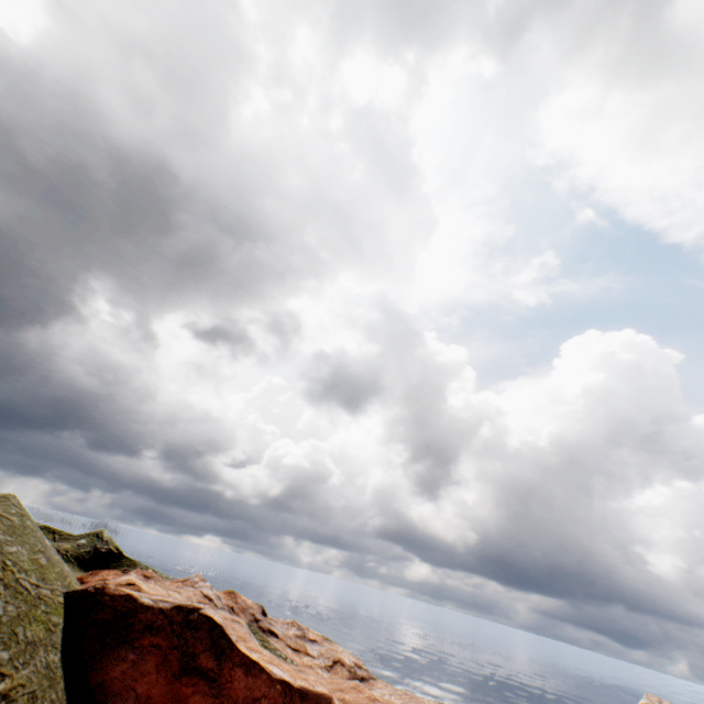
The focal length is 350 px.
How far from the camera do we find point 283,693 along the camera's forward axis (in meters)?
24.7

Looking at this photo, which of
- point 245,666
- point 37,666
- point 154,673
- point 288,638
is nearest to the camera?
point 37,666

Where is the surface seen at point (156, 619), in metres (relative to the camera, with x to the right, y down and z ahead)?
(-14.05, 19.27, 25.33)

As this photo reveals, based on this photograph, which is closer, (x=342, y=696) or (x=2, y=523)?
(x=2, y=523)

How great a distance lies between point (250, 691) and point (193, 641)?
5140 mm

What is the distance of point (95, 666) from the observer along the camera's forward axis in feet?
74.1

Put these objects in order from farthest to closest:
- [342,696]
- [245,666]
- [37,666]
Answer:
[342,696], [245,666], [37,666]

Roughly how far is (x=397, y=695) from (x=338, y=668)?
7.22 meters

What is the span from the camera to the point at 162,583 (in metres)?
33.2

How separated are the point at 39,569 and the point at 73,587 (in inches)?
124

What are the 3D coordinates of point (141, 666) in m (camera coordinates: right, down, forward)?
(-13.83, 20.62, 23.11)

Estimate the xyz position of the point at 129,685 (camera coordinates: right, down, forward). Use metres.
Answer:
(-14.09, 21.12, 22.27)

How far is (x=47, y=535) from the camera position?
43625 millimetres

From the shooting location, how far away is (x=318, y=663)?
1586 inches

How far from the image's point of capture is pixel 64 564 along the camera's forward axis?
28547 millimetres

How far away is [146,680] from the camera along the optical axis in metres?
22.6

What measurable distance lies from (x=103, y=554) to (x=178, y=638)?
24.4 meters

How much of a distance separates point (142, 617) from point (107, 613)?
7.68 ft

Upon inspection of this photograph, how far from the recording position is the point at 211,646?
24969 millimetres

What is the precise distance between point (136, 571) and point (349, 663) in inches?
1118

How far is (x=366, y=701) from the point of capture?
1288 inches

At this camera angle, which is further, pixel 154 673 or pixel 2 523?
pixel 2 523

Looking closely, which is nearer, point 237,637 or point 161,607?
point 161,607
